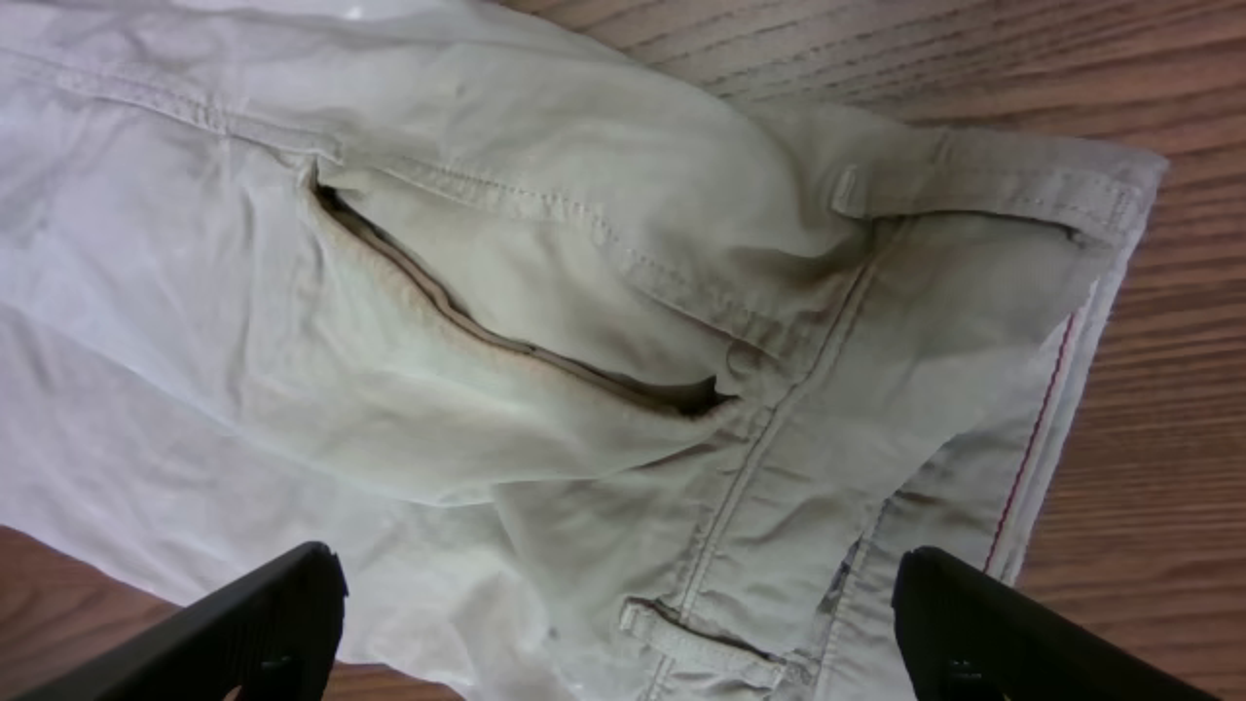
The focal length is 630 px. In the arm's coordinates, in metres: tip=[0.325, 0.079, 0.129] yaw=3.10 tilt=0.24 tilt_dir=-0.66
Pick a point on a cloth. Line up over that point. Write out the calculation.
Cloth: pixel (526, 322)
Going straight down, the gripper lands at: (689, 350)
Gap right in the image ≈ -0.056 m
Gap up in the image ≈ 0.007 m
Image right, in the arm's axes = (cos(yaw), sin(yaw)) = (cos(3.10), sin(3.10)) = (-0.999, 0.042)
Image up, in the arm's axes = (-sin(yaw), cos(yaw)) = (-0.042, -0.999)
Move = gap right × image right + gap up × image up = -0.056 × (-0.999, 0.042) + 0.007 × (-0.042, -0.999) = (0.056, -0.009) m
Goal = tip + move = (0.325, 0.079) + (0.056, -0.009) = (0.381, 0.070) m
Distance to move = √(0.056² + (-0.009)²) = 0.057 m
Lined up already (within 0.02 m)? 0.057 ≥ 0.02, so no
